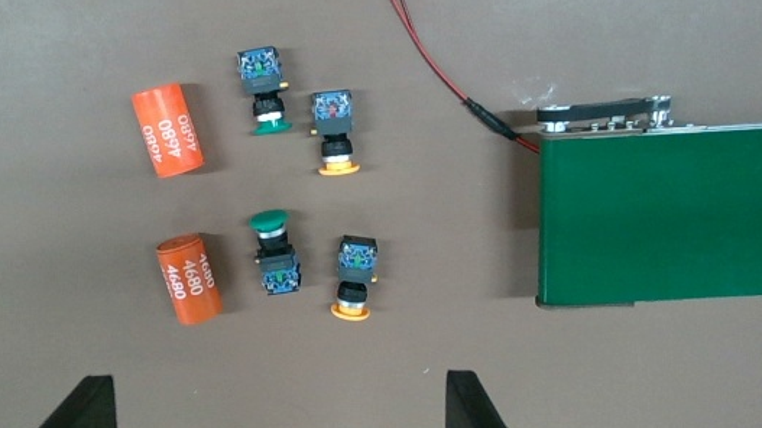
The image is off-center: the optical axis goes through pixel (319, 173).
Along the camera axes (x right, y down, z forward), how far is the orange cylinder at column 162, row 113 from the camera in each direction? Give signed values in millimeters.
(-142, -55, 505)
